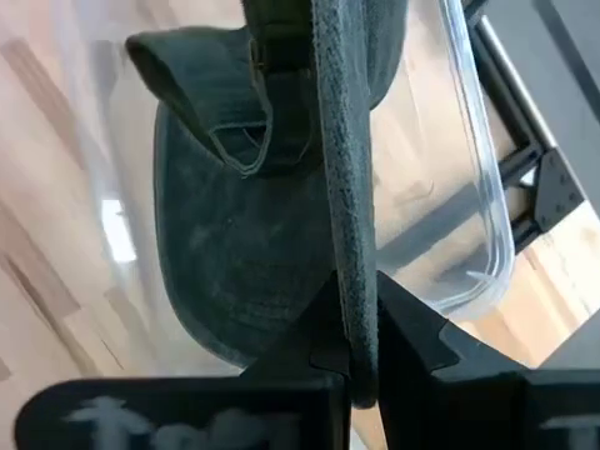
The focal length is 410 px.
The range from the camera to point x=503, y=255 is 36.4 cm.
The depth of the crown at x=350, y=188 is 6.9 cm.
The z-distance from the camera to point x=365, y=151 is 7.4 cm.
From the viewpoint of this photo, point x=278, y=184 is 15.1 cm away.
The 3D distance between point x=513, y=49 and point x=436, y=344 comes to 164.3 cm.
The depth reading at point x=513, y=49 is 138.4 cm.
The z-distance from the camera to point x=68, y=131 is 30.2 cm.
